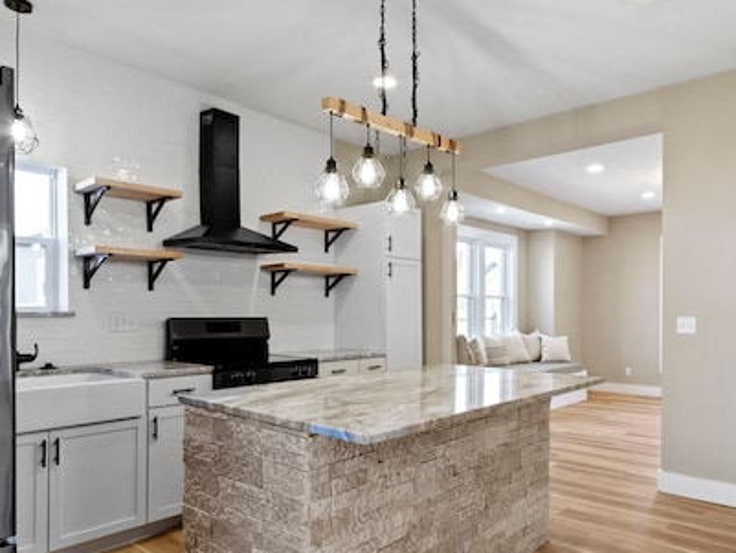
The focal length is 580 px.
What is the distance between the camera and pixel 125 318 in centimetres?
366

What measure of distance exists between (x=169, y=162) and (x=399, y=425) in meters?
2.97

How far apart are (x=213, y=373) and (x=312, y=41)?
1938 mm

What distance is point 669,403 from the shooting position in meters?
3.58

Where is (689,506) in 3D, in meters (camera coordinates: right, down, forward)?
(1.97, 1.41, 3.29)

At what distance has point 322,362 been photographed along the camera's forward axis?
402 cm

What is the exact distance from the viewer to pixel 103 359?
353 cm

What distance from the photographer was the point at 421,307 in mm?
5032

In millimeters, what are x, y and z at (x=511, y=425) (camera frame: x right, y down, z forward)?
(669, 693, 2589)

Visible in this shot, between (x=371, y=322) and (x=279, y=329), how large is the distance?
720 mm

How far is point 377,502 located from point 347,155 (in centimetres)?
373

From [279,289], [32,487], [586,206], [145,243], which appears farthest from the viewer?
[586,206]

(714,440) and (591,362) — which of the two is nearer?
(714,440)

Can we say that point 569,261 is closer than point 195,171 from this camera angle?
No

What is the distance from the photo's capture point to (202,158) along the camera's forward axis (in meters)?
4.09

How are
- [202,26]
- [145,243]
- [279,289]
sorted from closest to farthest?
[202,26] → [145,243] → [279,289]

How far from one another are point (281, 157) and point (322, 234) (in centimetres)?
70

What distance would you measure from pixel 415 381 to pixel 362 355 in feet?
5.98

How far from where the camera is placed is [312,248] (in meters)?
4.85

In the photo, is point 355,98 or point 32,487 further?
point 355,98

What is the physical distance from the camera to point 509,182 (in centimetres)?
644

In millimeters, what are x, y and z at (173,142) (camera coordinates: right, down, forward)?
(-1257, -867, 3969)

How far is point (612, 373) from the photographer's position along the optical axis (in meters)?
8.25
